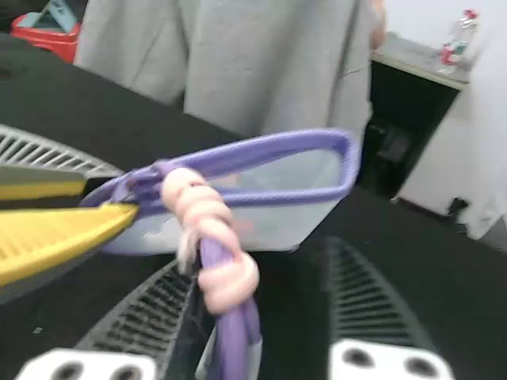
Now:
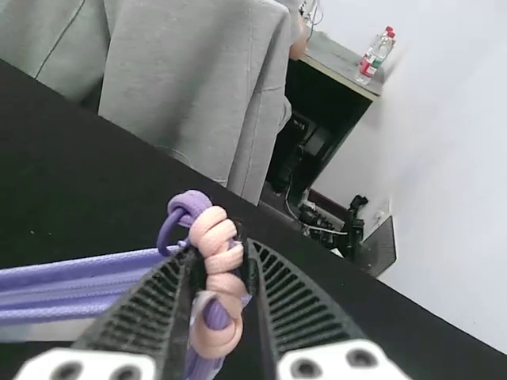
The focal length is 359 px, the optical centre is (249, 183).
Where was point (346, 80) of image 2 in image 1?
[426, 73]
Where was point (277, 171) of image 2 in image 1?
[359, 180]
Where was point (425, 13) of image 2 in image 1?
out of view
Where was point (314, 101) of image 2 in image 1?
[391, 102]
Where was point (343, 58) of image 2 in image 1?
[418, 54]
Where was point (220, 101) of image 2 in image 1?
[301, 91]
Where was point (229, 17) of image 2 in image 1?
[304, 1]
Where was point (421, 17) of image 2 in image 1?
out of view
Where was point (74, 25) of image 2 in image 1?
[157, 42]
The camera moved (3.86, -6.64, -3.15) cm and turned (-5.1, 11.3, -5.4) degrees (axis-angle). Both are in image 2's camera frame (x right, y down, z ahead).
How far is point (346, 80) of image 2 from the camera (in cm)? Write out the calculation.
Match in image 1: (426, 73)
Lens distortion: small
With the camera's turn undone = (426, 73) rotated by (5.1, -11.3, 5.4) degrees = (359, 60)
Shift in y = 60 − 80 = -20 px
Pixels from centre = 60 − 183 = -123 px
Depth = (focal length × move down − pixels from centre × move ahead) / shift = (359 × (-6.64) − (-123) × (-3.15)) / (-20) = (-2383.76 − 387.45) / (-20) = -2771.21 / (-20) = 138.6 cm
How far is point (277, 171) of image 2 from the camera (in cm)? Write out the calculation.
Match in image 1: (359, 180)
Lens distortion: small
With the camera's turn undone = (359, 180) rotated by (5.1, -11.3, 5.4) degrees = (287, 155)
Shift in y = 155 − 171 = -16 px
Pixels from centre = 155 − 183 = -28 px
Depth = (focal length × move down − pixels from centre × move ahead) / shift = (359 × (-6.64) − (-28) × (-3.15)) / (-16) = (-2383.76 − 88.2) / (-16) = -2471.96 / (-16) = 154.5 cm
